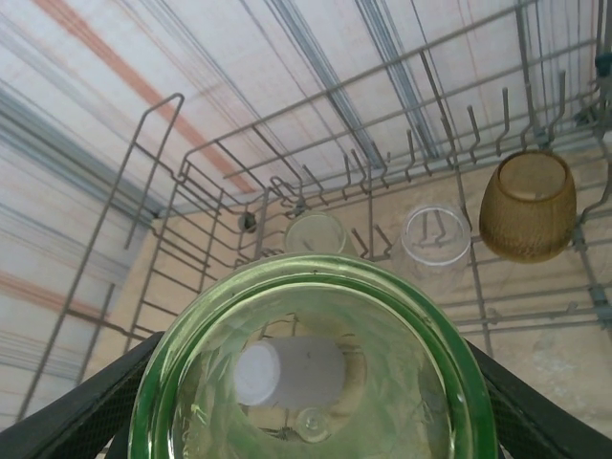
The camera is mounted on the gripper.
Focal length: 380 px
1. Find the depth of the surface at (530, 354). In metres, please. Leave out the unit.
0.339
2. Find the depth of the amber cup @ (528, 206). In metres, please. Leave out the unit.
0.270
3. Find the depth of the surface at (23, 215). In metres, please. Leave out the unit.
0.678
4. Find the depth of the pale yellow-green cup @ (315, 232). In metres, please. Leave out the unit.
0.337
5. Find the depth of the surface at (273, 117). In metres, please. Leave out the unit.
0.524
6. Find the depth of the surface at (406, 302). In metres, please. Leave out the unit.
0.084
